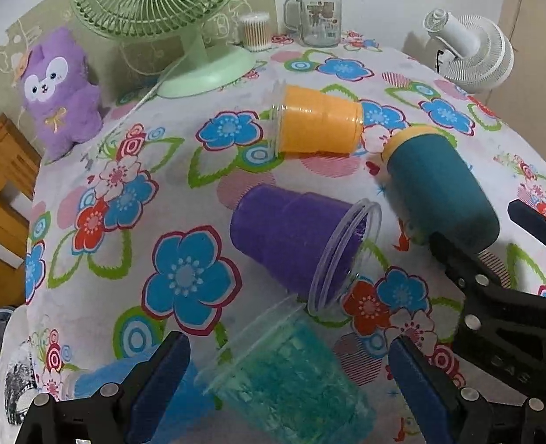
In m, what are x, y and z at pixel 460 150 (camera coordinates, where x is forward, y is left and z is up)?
(0.250, -0.215, 0.092)

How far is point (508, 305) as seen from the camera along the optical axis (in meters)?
0.079

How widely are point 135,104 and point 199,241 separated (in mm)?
331

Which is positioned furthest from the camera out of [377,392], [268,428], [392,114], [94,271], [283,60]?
[283,60]

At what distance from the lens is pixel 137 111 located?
372mm

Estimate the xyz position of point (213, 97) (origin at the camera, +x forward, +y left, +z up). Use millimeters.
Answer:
(349, 84, 179)

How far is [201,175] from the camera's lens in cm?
26.2

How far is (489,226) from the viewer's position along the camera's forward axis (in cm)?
14.8

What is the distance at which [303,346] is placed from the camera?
11.2cm

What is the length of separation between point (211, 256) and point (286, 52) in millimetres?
401

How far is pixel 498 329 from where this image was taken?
75mm

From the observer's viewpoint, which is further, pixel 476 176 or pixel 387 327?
pixel 476 176

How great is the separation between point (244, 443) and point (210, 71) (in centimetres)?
45.3

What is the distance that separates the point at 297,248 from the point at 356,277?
0.235 feet

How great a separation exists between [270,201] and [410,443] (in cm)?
18.8

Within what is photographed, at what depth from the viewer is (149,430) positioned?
6.3cm

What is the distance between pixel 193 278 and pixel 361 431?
0.160 metres

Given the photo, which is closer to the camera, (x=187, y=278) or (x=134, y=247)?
(x=187, y=278)

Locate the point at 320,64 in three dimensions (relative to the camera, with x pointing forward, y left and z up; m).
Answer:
(0.378, -0.071, 0.258)

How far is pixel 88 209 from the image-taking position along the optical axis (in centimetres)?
26.7

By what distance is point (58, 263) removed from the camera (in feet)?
0.759

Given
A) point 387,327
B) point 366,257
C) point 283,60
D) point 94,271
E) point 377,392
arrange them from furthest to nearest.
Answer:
point 283,60 → point 94,271 → point 366,257 → point 387,327 → point 377,392
